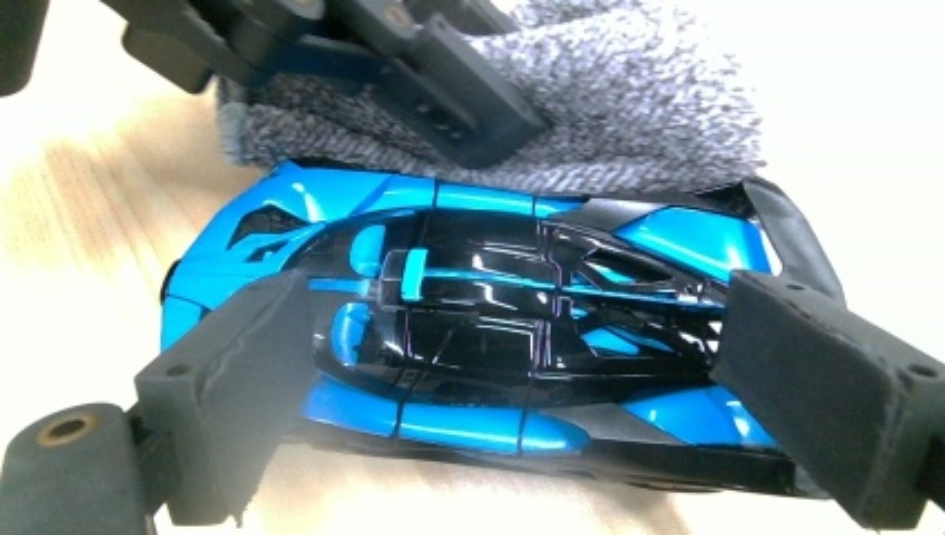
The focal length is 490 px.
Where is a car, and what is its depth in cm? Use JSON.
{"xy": [515, 317], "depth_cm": 9.4}
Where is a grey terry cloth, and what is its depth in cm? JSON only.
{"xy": [618, 70], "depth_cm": 10.9}
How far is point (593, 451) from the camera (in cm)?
9.0
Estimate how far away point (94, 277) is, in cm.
13.2
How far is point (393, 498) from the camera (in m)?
0.11
